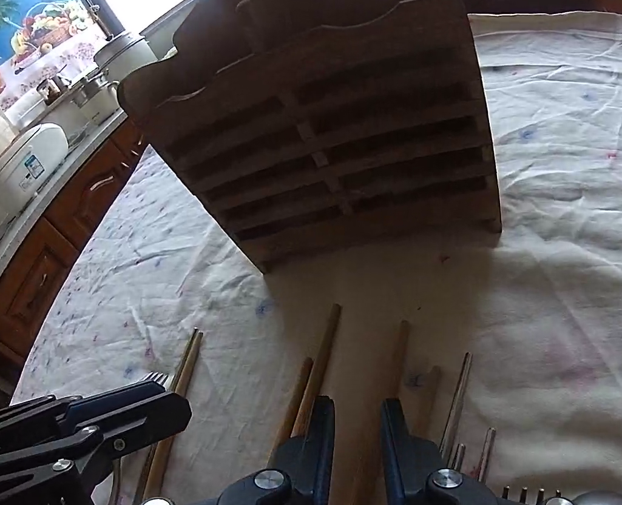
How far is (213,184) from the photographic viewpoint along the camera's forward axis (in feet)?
0.591

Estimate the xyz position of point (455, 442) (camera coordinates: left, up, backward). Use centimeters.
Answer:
(-5.0, -6.6, -11.2)

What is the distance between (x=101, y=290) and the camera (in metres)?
0.329

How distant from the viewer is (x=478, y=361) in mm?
129

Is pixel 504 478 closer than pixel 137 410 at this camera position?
Yes

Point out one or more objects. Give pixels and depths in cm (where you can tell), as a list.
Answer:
- wooden utensil holder [345,139]: 15.0 cm
- rice cooker [27,163]

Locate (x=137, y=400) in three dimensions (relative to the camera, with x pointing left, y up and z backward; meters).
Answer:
(0.084, -0.066, -0.153)

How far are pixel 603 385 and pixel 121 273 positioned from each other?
36.9 centimetres

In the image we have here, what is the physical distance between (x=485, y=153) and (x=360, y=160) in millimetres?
54

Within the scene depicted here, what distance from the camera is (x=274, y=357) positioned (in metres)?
0.175

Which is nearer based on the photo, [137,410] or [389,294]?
[137,410]

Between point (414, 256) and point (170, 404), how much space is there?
13.3cm

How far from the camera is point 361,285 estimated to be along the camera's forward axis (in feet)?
0.593

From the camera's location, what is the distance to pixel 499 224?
0.165m

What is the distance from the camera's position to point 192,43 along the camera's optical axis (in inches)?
6.88

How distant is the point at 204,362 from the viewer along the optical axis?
19.5cm

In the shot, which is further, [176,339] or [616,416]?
[176,339]

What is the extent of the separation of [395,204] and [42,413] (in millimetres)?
203
